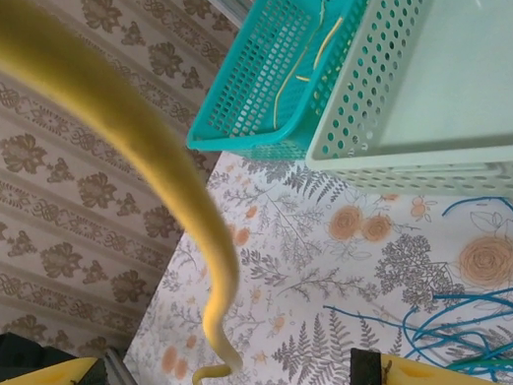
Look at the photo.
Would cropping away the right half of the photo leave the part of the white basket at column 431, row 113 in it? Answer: no
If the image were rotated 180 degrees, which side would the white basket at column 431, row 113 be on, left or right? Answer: left
